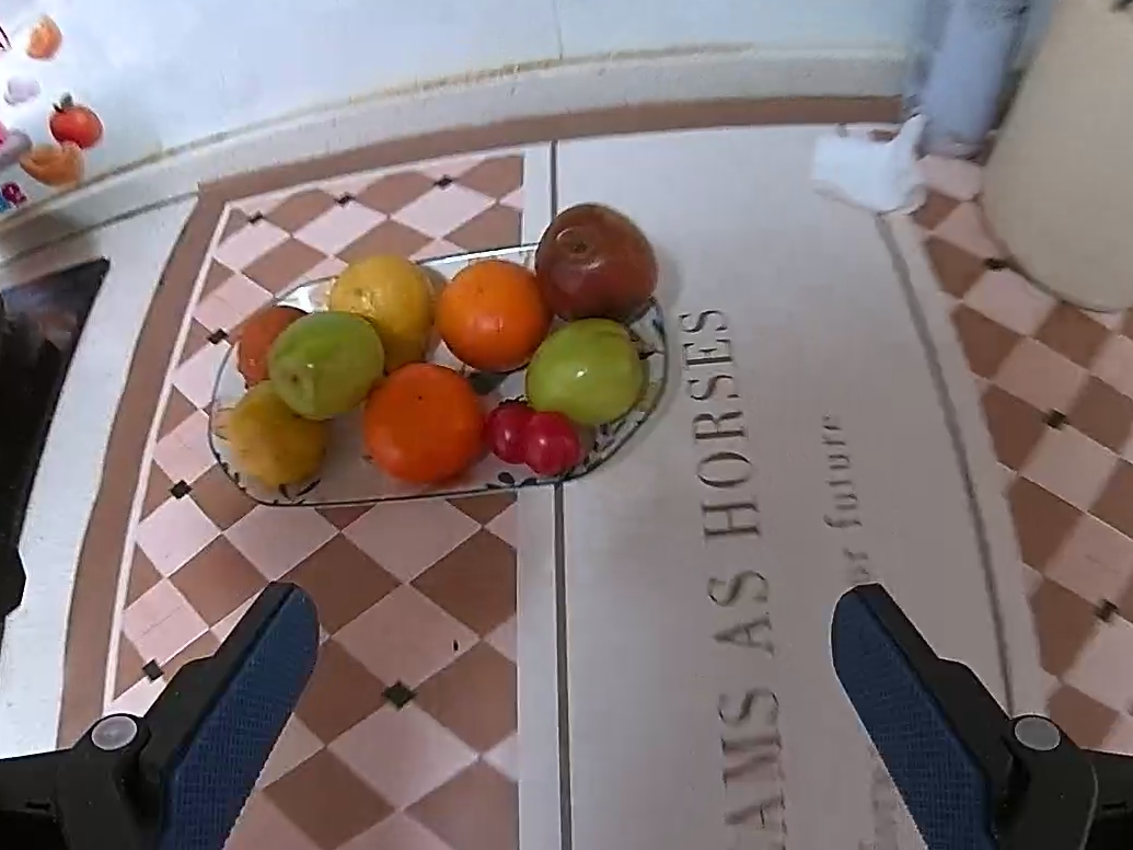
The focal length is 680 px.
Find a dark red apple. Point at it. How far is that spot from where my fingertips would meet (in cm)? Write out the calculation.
Where the fingertips would meet: at (579, 588), depth ≈ 12.9 cm
Dark red apple: at (594, 261), depth ≈ 34.0 cm
Ahead = object depth − fingertip depth = 34.0 − 12.9 = 21.1 cm
Right of the fingertips ≈ 1.0 cm
Down from the fingertips ≈ -10.8 cm
Straight-line distance = √(ahead² + right² + down²) = √(21.1² + 1.0² + (-10.8)²) = 23.7 cm
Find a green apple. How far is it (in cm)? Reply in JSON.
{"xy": [325, 366], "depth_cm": 32.1}
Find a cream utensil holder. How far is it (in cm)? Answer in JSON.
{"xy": [1113, 172], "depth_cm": 28.7}
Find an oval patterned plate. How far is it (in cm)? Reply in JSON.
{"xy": [632, 425], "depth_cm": 34.5}
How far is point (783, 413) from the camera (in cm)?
36.9
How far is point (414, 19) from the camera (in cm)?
44.3
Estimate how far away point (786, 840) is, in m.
0.259
